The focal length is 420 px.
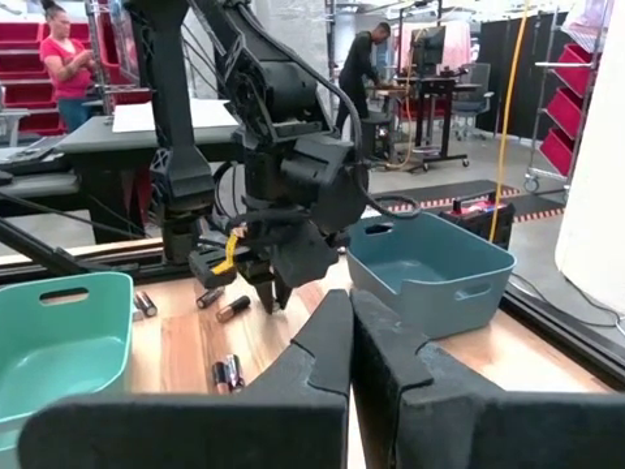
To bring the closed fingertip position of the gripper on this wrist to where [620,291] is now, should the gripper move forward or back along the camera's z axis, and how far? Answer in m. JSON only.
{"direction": "forward", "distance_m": 0.090}

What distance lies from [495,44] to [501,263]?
5.47 meters

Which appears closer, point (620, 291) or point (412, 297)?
point (620, 291)

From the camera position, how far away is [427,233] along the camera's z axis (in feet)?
2.00

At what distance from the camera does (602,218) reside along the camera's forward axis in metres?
0.21

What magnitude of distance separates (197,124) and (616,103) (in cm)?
94.4

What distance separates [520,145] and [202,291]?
5.28 m

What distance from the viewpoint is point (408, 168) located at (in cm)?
457.4

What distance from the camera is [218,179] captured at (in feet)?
4.66

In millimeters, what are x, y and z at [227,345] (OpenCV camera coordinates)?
(-94, 122, 459)

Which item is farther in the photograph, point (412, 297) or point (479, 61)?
point (479, 61)

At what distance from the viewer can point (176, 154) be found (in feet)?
1.79

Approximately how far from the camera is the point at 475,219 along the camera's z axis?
2.16 m

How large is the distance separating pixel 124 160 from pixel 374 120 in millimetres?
3986

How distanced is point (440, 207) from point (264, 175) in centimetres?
318.4

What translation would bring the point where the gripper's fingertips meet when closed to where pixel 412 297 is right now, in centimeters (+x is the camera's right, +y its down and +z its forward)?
(9.5, 4.6, 32.8)

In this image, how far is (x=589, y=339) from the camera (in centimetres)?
43.3

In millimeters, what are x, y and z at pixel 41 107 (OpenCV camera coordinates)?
(-2414, -1128, 3660)

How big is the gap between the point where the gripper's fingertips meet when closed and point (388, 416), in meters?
0.04

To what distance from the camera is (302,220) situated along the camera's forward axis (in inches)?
16.23

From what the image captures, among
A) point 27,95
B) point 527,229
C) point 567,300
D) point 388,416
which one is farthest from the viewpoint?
point 27,95

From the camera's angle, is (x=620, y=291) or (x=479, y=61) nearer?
(x=620, y=291)

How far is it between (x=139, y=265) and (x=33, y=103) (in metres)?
3.94

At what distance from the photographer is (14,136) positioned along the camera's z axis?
3.59 m

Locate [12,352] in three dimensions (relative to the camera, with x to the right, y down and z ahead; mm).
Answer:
(-304, 119, 415)

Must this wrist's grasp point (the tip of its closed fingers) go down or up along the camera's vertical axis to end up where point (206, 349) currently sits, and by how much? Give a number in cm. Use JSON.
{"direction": "down", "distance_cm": 10.6}

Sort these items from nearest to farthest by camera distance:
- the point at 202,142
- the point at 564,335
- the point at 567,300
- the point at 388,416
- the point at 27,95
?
the point at 388,416, the point at 564,335, the point at 202,142, the point at 567,300, the point at 27,95
